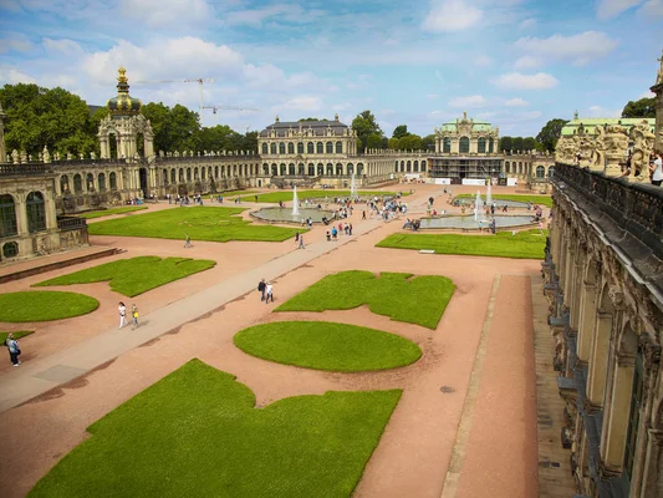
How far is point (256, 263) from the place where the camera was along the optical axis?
141ft

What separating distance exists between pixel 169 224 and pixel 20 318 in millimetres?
34085

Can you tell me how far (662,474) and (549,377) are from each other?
1470cm

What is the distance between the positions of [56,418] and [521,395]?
16.6 metres

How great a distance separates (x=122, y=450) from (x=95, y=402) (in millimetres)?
4108

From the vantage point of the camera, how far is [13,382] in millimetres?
22367

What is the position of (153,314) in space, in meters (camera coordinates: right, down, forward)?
(-9.73, 3.58, 30.57)

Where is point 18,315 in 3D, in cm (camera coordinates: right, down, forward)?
(-1700, 361, 3051)

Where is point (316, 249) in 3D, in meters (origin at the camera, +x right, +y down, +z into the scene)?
(-1.29, 0.06, 48.12)

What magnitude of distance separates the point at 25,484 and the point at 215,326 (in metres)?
13.1

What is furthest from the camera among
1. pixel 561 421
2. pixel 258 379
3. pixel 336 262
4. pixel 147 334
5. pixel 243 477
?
pixel 336 262

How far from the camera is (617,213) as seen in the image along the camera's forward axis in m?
11.0

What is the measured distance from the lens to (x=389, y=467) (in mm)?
16239

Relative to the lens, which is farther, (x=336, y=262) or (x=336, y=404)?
(x=336, y=262)

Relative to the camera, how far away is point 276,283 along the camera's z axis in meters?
36.6

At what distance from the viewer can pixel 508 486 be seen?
15211mm

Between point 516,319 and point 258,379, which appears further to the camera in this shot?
point 516,319

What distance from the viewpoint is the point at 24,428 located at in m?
18.8

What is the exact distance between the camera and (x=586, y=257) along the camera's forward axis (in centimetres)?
1529

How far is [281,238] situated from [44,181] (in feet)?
68.2

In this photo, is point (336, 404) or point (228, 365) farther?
point (228, 365)

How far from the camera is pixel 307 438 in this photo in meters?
17.4

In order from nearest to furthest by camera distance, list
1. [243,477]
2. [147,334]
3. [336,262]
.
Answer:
[243,477]
[147,334]
[336,262]
